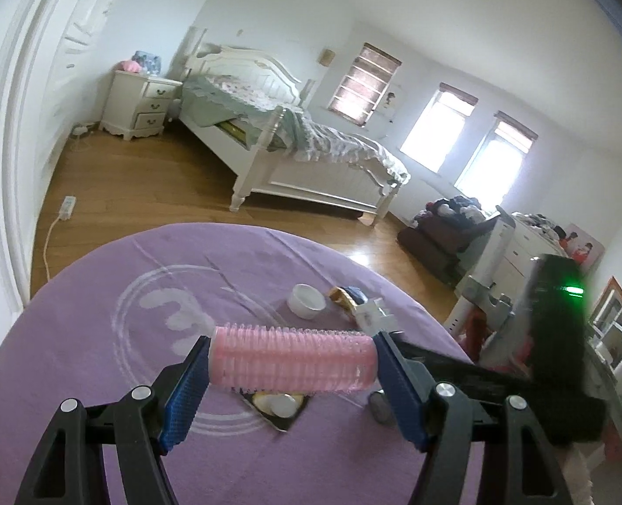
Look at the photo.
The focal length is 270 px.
Give a pixel on the bristly pink hair roller, and its distance along the optical axis in cm.
[293, 359], 10.0 centimeters
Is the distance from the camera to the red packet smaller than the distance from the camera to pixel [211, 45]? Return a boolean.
can't see any red packet
